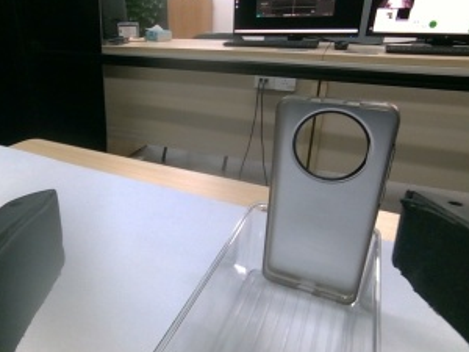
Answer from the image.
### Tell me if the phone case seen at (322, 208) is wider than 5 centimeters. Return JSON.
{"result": true}

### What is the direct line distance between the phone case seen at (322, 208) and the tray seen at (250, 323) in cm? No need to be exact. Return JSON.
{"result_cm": 11}

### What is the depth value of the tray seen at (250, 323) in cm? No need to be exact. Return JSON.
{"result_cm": 27}

